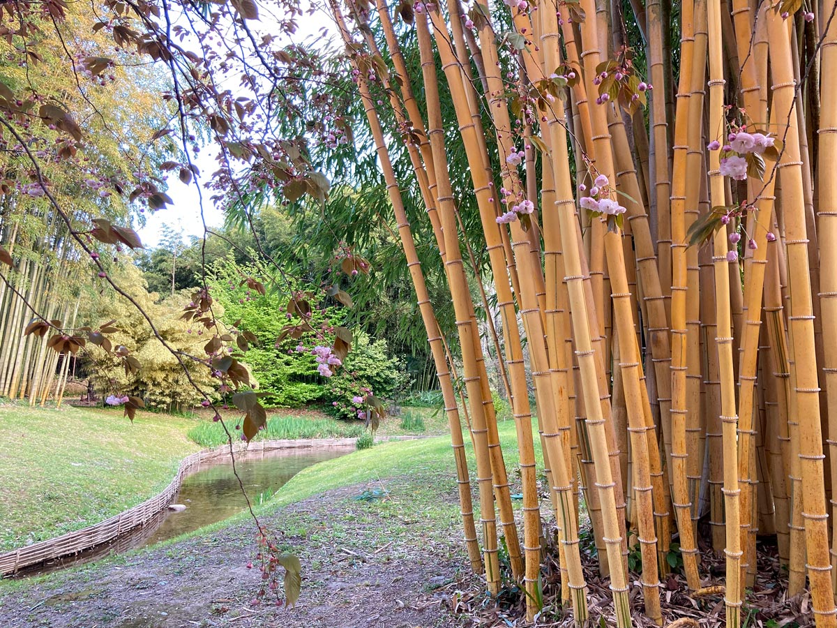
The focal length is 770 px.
**Question:** Along the viewing direction, how far away is the dry bamboo stem at (427, 322)?
**Answer:** Maybe 3.59 metres.

